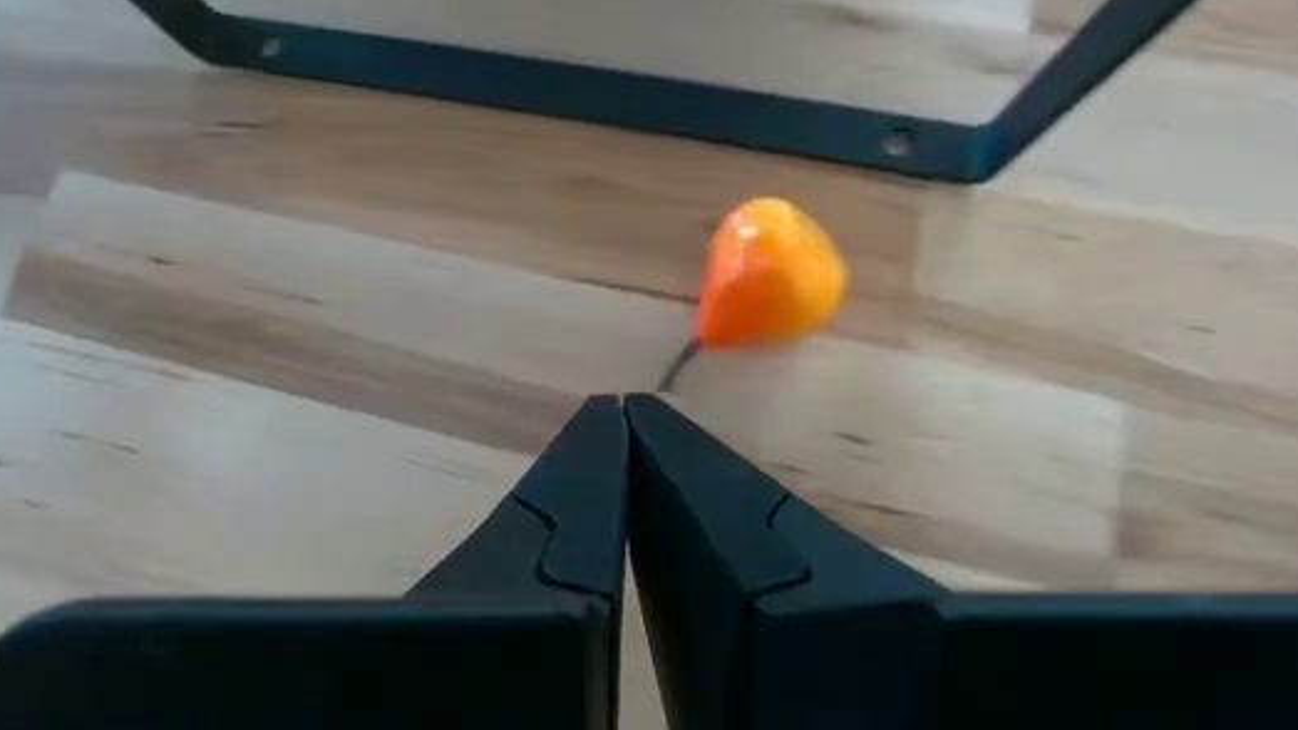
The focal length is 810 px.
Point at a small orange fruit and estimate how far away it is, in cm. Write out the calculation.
Location: (765, 269)
Opposite edges: (700, 286), (816, 328)
Span in the image = sqrt((816 - 700)**2 + (328 - 286)**2) = 123 px
Physical span ~ 2.6 cm
Depth = focal length * physical span / span in the image = 810 * 2.6 / 123 = 17.1 cm
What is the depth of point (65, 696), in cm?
3.5
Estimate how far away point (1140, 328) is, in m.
0.181
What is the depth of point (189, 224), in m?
0.217
